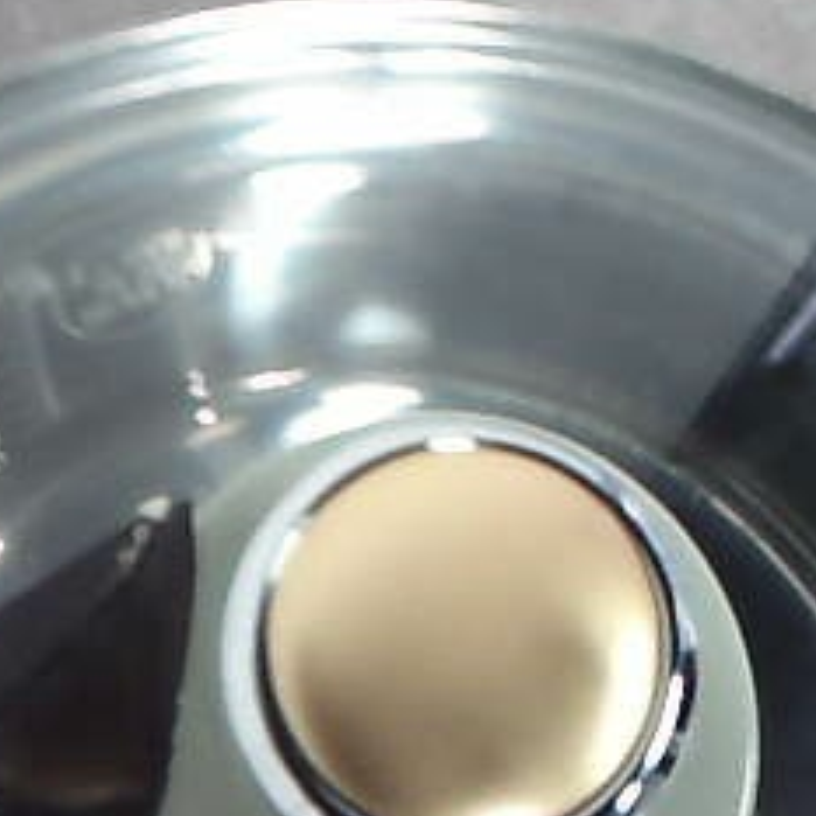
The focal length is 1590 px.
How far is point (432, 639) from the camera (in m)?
0.15
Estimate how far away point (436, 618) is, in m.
0.15
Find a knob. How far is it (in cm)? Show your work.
Position in the image: (460, 656)
Edges: (353, 478), (582, 809)
Apparent size = √((582 − 353)² + (809 − 478)²) = 402 px
Real size ≈ 3.8 cm
Depth = focal length × real size / apparent size = 1590 × 3.8 / 402 = 15.0 cm
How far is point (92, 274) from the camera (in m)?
0.24
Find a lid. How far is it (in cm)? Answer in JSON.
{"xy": [19, 334], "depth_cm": 24.3}
